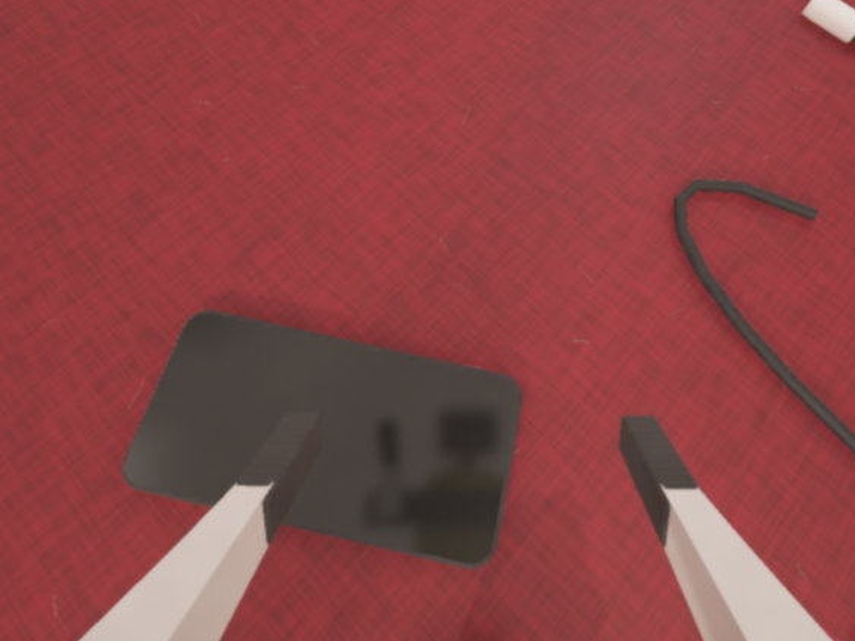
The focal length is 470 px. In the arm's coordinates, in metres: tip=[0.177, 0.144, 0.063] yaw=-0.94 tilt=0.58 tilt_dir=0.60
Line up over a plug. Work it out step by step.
Plug: pixel (845, 23)
Where the gripper would land: (470, 430)
Error right in the image ≈ 0.219 m
Error up in the image ≈ 0.230 m
Image right, in the arm's axes = (cos(yaw), sin(yaw)) = (cos(-0.94), sin(-0.94)) = (0.590, -0.808)
Image up, in the arm's axes = (-sin(yaw), cos(yaw)) = (0.808, 0.590)
Move = error right × image right + error up × image up = 0.219 × (0.590, -0.808) + 0.230 × (0.808, 0.590) = (0.315, -0.041) m
New position = tip + move = (0.177, 0.144) + (0.315, -0.041) = (0.492, 0.103) m
Distance to move = √(0.315² + (-0.041)²) = 0.318 m
Lined up before the move (within 0.02 m)? 0.318 ≥ 0.02, so no
